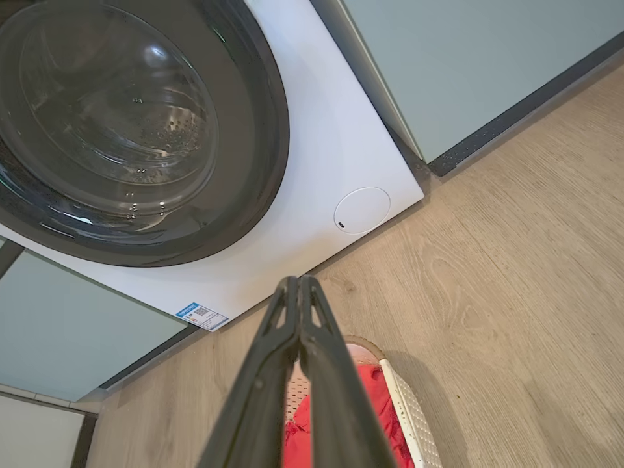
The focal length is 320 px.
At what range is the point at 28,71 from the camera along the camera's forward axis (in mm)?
376

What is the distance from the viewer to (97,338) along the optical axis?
74.5cm

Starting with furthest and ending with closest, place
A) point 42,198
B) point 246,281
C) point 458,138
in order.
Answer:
point 246,281 → point 458,138 → point 42,198

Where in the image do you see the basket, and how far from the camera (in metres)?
(411, 409), 0.350 metres

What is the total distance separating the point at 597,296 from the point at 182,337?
0.89 m

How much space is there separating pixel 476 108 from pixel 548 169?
6.38 inches

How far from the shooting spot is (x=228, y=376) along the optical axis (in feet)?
2.40

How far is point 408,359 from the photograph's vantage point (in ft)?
1.69

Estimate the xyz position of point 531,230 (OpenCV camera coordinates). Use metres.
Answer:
(0.343, -0.006, 0.512)

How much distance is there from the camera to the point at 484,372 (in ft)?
1.47

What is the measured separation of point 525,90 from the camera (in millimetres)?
544

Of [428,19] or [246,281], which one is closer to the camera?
[428,19]

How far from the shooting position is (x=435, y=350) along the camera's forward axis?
0.50 meters

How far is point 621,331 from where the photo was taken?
0.39 m

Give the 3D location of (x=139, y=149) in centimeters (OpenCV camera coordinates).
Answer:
(-26.9, -13.2, 48.0)

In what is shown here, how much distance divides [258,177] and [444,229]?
13.99 inches

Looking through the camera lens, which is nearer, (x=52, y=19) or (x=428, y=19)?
(x=52, y=19)

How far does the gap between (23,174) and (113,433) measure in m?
0.83
